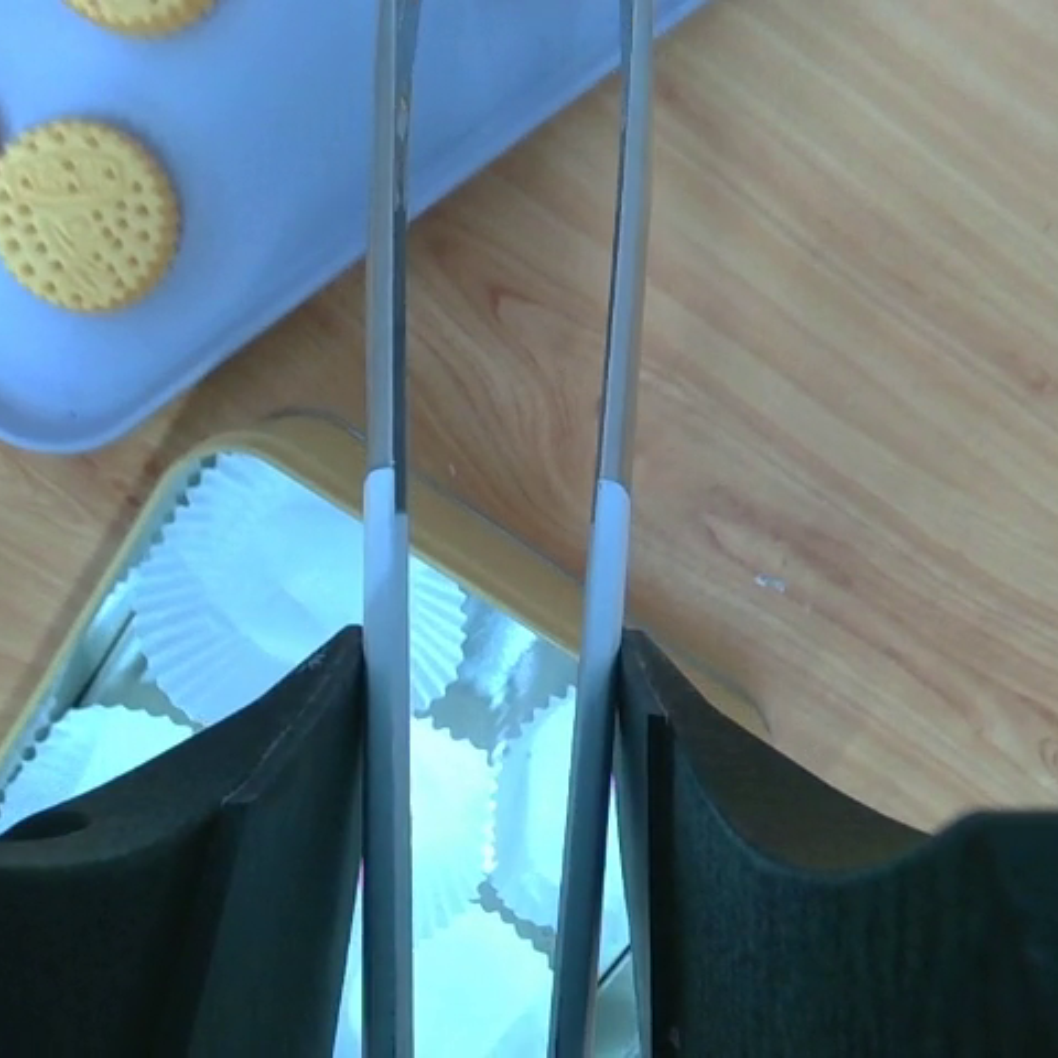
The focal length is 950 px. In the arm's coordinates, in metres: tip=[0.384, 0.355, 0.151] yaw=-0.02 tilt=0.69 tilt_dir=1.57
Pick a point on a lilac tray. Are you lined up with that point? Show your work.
Lilac tray: at (241, 93)
Going straight down, the gripper lands at: (522, 517)
Error right in the picture ≈ -0.071 m
Error up in the picture ≈ 0.113 m
Picture right, in the arm's axes = (cos(yaw), sin(yaw)) = (cos(-0.02), sin(-0.02)) = (1.000, -0.020)
Picture up, in the arm's axes = (-sin(yaw), cos(yaw)) = (0.020, 1.000)
Move = error right * picture right + error up * picture up = -0.071 * (1.000, -0.020) + 0.113 * (0.020, 1.000) = (-0.069, 0.114) m
New position = tip + move = (0.384, 0.355) + (-0.069, 0.114) = (0.315, 0.469) m
Length of the move = sqrt((-0.069)^2 + 0.114^2) = 0.133 m
Lined up (within 0.02 m)? 0.133 >= 0.02, so no
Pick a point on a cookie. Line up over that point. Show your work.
Cookie: at (78, 199)
Going straight down, the gripper lands at: (522, 517)
Error right in the picture ≈ -0.113 m
Error up in the picture ≈ 0.086 m
Picture right, in the arm's axes = (cos(yaw), sin(yaw)) = (cos(-0.02), sin(-0.02)) = (1.000, -0.020)
Picture up, in the arm's axes = (-sin(yaw), cos(yaw)) = (0.020, 1.000)
Move = error right * picture right + error up * picture up = -0.113 * (1.000, -0.020) + 0.086 * (0.020, 1.000) = (-0.111, 0.088) m
New position = tip + move = (0.384, 0.355) + (-0.111, 0.088) = (0.273, 0.443) m
Length of the move = sqrt((-0.111)^2 + 0.088^2) = 0.142 m
Lined up before moving (within 0.02 m)? 0.142 >= 0.02, so no
